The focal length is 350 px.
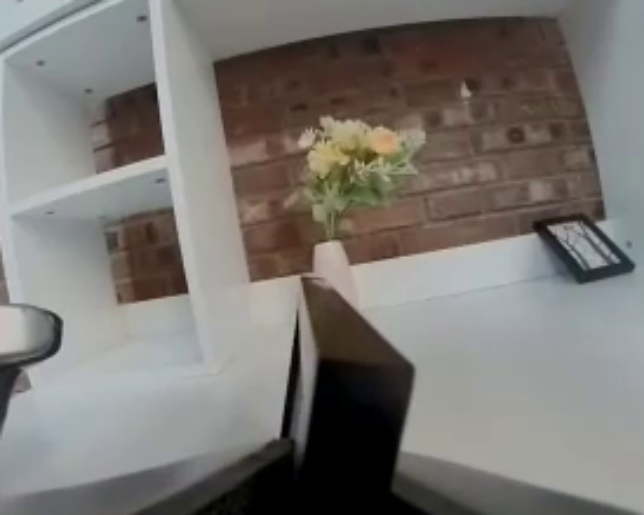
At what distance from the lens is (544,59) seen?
648 mm

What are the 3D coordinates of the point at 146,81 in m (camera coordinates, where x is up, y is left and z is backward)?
(0.327, 0.319, -0.569)

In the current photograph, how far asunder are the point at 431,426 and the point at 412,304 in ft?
1.18

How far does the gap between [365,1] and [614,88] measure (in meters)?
0.45

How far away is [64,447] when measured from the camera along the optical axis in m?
0.23

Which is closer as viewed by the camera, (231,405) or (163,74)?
(231,405)

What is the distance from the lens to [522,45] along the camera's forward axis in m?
0.65

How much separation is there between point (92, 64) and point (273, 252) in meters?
0.46

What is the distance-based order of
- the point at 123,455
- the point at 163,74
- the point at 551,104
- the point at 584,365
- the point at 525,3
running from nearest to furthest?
the point at 123,455 < the point at 584,365 < the point at 163,74 < the point at 525,3 < the point at 551,104

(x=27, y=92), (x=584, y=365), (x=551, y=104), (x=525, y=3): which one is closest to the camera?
(x=584, y=365)

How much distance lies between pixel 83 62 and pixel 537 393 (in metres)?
0.71

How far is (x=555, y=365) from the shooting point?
26.2 cm

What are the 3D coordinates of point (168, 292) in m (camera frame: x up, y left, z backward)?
(-0.073, 0.318, -0.690)

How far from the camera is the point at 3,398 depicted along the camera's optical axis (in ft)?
0.45

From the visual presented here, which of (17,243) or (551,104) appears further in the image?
(551,104)

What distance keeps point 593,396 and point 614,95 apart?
56.8cm

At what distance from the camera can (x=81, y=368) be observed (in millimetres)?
448

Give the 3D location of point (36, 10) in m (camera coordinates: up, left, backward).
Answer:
(0.347, 0.391, -0.346)

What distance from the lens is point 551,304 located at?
0.42 m

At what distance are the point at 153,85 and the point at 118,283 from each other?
1.413 feet

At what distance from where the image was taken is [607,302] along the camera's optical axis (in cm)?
37.8

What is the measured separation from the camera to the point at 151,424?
26.9cm

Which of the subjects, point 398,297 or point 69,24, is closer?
point 69,24
